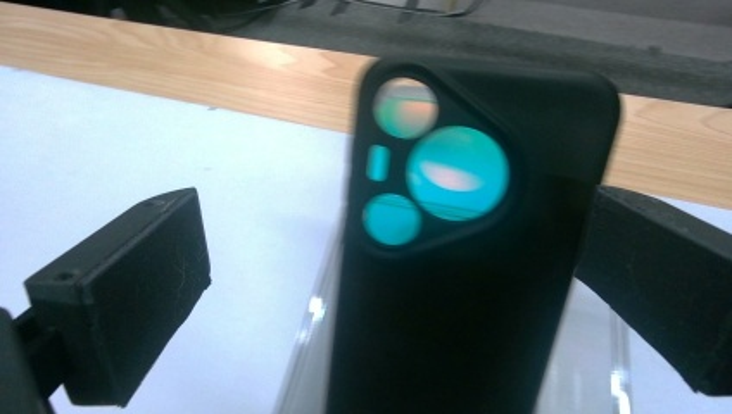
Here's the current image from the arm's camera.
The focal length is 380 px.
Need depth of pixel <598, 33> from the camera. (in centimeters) About 124.1 centimeters.
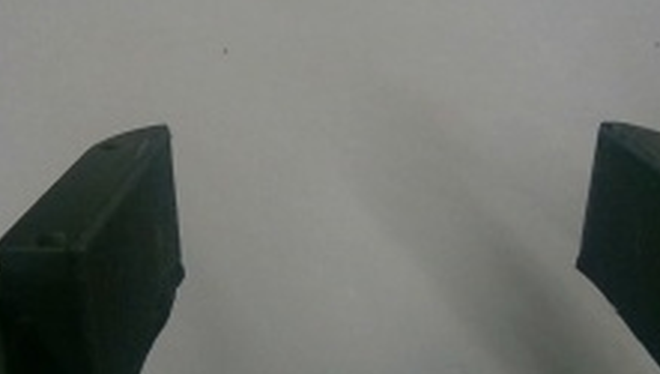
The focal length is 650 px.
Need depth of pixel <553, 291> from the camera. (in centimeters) About 13.7 centimeters.
